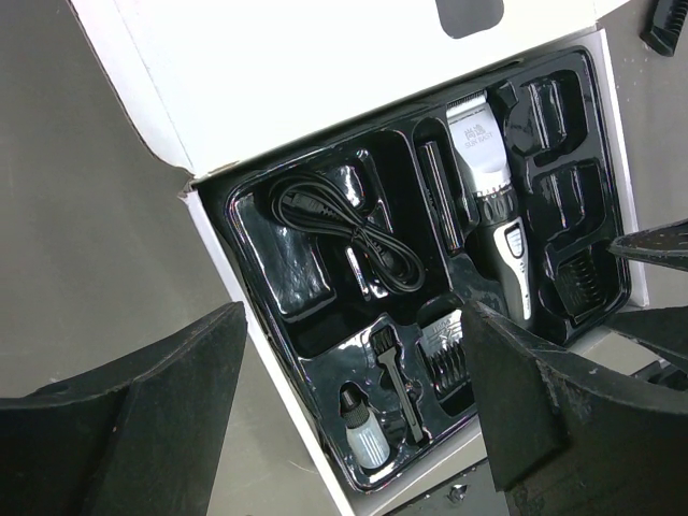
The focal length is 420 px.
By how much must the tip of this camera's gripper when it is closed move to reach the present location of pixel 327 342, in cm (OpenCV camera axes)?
(-1.3, 2.6, 8.0)

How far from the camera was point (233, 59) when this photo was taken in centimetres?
17.2

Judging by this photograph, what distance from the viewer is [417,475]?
253mm

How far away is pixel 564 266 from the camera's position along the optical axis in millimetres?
290

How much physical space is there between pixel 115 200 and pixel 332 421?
16.5 cm

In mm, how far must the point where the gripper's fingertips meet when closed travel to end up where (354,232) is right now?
99

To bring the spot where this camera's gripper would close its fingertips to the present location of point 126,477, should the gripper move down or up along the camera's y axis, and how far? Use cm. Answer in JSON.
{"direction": "down", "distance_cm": 1.9}

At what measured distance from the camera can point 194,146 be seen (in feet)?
0.555

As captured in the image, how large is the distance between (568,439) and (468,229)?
19.1 centimetres

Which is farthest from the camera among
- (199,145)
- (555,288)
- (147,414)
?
(555,288)

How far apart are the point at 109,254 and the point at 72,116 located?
0.070 metres

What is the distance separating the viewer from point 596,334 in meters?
0.304

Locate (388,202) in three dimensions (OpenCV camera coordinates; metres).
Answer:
(0.024, -0.035, 0.260)

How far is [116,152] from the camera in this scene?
0.215 m

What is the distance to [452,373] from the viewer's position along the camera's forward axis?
26.6 centimetres

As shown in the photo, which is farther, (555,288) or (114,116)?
(555,288)

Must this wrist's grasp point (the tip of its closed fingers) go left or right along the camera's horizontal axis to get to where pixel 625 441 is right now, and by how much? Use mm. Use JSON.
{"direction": "right", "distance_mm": 38}

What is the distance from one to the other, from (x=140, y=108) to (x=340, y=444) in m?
0.192

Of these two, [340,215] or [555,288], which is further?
[555,288]

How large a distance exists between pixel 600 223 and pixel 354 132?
0.201m

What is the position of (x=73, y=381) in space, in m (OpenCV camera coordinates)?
(-0.051, 0.023, 0.077)

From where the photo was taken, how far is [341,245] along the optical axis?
0.802 ft

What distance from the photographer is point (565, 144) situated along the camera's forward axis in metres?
0.282

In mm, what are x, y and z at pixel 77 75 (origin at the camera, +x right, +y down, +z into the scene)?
(-133, -90, 204)

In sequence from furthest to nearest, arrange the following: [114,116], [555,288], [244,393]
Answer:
[555,288], [244,393], [114,116]

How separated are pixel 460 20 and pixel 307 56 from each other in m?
0.088

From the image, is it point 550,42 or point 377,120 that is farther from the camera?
point 550,42
